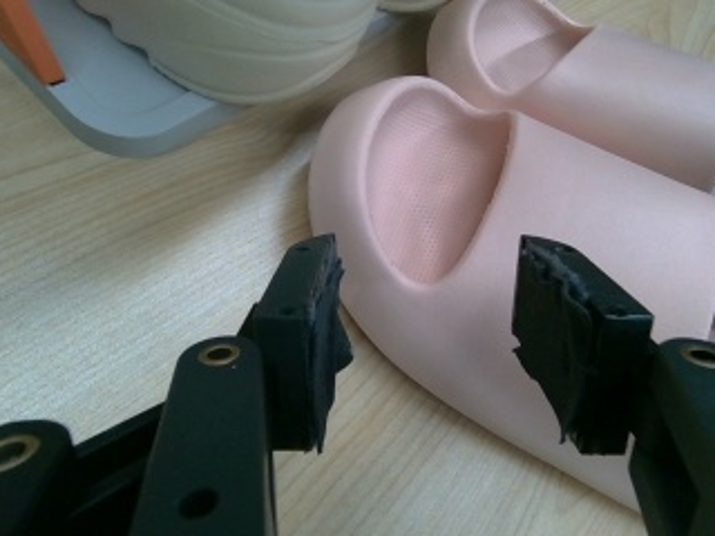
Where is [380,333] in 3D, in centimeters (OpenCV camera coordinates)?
(0.8, 2.3, 16.7)

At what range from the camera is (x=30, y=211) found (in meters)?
0.15

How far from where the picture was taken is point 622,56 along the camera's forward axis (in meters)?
0.20

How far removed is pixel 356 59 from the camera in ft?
0.76

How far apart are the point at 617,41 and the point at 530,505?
197mm

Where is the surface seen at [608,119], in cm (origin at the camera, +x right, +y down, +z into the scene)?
(10.4, -6.1, 19.5)

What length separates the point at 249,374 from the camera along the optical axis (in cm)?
6.9

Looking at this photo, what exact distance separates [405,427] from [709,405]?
4.89 inches

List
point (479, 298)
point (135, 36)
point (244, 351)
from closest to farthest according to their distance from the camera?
point (244, 351) < point (479, 298) < point (135, 36)

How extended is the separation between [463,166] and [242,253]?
91 mm

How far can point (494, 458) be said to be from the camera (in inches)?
7.15

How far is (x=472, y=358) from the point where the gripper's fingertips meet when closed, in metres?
0.05

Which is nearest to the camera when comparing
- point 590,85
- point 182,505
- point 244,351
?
point 182,505

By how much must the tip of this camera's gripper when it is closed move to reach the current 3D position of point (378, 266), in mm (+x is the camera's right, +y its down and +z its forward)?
(-8, -2, 46)

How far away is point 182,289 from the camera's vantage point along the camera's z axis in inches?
6.40

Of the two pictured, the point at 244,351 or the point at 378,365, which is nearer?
the point at 244,351

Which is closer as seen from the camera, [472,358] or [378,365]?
[472,358]

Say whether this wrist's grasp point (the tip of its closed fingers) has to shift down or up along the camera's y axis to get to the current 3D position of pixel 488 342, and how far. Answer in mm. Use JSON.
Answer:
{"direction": "down", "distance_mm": 21}

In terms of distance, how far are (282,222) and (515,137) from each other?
91 millimetres

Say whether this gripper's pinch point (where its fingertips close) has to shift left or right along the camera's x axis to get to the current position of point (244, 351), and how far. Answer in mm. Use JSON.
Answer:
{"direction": "left", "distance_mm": 32}

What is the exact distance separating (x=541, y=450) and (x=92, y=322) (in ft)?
0.51

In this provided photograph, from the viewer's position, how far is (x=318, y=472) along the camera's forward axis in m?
0.16

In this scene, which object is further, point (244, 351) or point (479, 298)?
point (479, 298)

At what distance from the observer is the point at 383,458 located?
0.17 metres

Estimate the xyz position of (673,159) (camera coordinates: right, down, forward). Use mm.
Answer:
(132, -45, 195)

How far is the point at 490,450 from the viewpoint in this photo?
18.2 cm

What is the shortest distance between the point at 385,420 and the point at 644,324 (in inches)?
4.55
